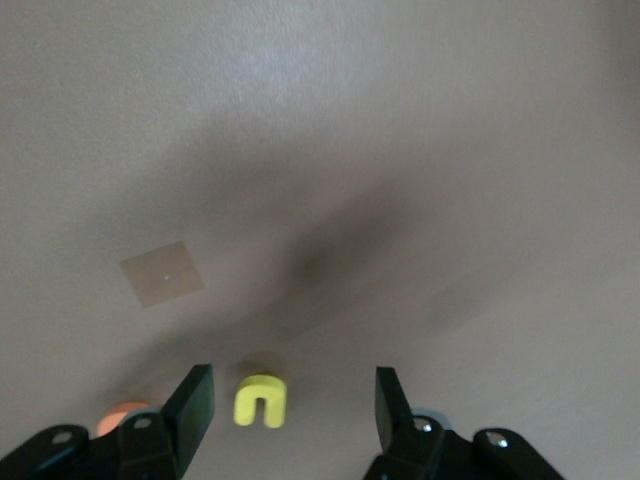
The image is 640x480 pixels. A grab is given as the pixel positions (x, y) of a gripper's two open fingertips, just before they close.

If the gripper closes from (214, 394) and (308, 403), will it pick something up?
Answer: Yes

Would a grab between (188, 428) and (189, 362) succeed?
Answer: No

